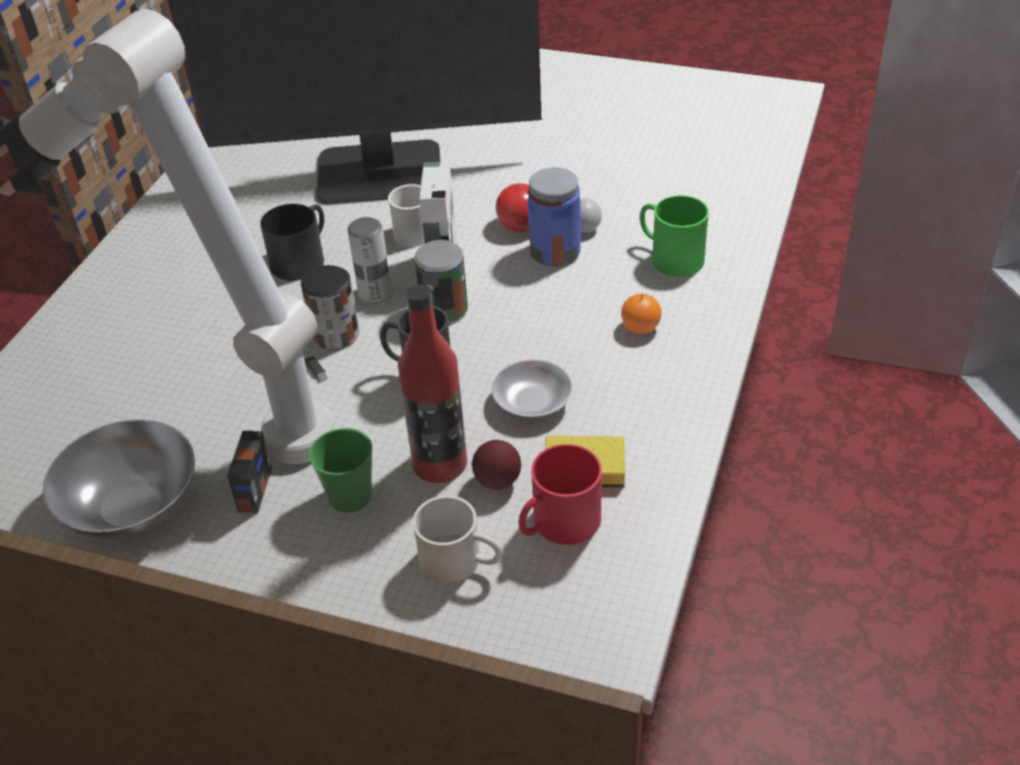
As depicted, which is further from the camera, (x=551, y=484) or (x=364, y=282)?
(x=364, y=282)

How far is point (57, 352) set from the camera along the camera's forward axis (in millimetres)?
1869

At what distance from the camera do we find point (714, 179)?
211.7cm

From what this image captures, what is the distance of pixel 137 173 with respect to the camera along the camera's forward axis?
304.8 centimetres

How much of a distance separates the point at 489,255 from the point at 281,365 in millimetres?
551

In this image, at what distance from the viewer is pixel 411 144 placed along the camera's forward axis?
222.1cm

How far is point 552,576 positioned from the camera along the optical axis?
4.994 feet

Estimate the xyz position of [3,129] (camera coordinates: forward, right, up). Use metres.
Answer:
(1.599, -0.662, 0.330)

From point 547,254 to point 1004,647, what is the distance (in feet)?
3.595

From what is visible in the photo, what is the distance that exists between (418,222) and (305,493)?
55.2cm

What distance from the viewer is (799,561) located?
7.699ft

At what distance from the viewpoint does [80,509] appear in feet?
5.305

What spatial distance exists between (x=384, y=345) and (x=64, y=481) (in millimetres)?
473

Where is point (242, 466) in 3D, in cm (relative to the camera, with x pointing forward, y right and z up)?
(157.8, -34.5, -10.9)

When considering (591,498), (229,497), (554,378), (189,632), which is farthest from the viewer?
(554,378)

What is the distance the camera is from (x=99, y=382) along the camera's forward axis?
5.958 feet

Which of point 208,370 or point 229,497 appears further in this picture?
point 208,370
